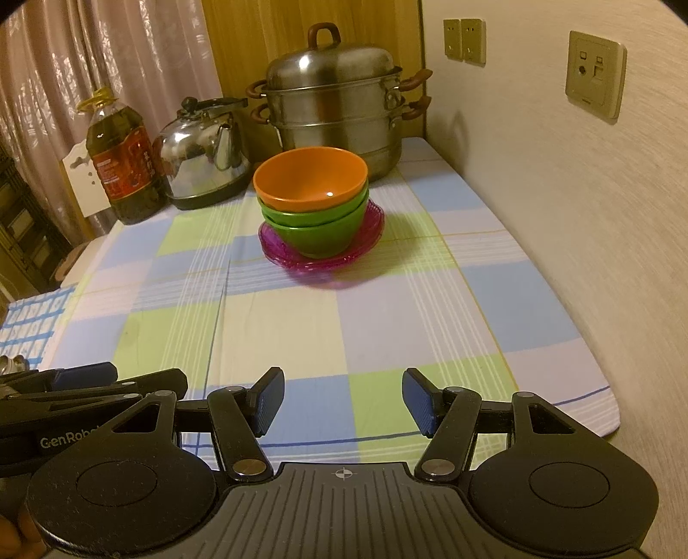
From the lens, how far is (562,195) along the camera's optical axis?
32.8 centimetres

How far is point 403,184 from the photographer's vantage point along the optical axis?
0.616 metres

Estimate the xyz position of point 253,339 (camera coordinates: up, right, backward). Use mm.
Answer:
(-51, -112, -398)

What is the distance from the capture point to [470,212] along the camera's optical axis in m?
0.527

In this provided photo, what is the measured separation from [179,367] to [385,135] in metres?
0.528

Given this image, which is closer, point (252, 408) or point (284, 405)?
point (252, 408)

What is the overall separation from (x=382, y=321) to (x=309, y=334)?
9.0 cm

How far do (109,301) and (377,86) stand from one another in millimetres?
627

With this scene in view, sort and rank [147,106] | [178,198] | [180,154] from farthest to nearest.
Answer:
1. [147,106]
2. [178,198]
3. [180,154]

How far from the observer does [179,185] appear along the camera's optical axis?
0.631m

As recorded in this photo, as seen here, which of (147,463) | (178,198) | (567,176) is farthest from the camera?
(178,198)

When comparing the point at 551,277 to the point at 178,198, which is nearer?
the point at 551,277

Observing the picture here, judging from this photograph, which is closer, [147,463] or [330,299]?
[147,463]

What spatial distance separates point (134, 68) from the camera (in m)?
1.090

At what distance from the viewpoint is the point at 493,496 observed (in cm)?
4.7

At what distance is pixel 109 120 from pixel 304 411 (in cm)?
73.1

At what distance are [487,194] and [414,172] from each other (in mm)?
175

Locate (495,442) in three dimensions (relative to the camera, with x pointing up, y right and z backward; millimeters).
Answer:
(-125, 134, -239)

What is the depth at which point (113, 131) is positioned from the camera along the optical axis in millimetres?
512

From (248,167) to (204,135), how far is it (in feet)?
0.470

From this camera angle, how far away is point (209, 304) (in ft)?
1.493

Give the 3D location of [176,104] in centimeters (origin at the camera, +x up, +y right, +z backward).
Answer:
(101.6, -86.5, -129.9)

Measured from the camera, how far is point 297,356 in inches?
14.60
